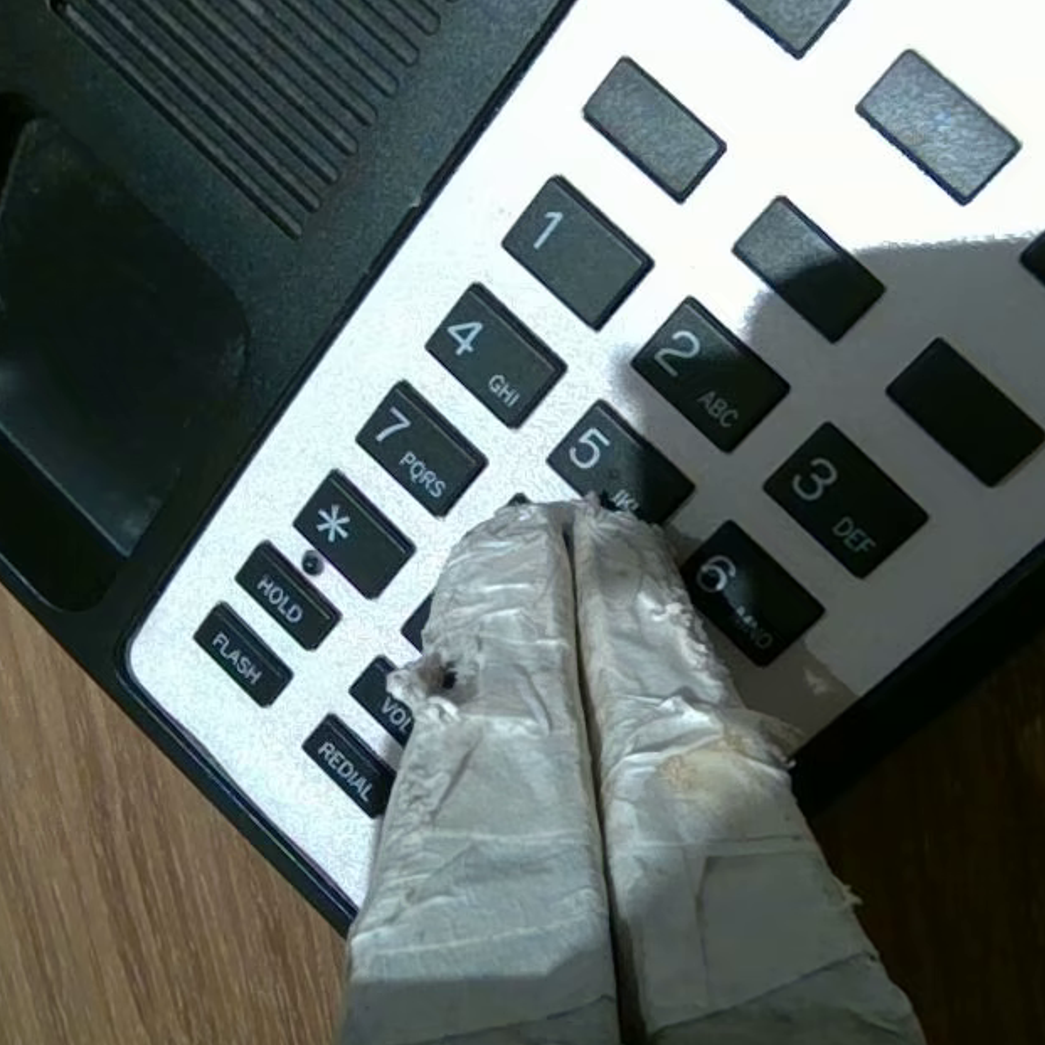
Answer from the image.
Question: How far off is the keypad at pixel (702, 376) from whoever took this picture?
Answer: The keypad at pixel (702, 376) is at a depth of 12.2 cm.

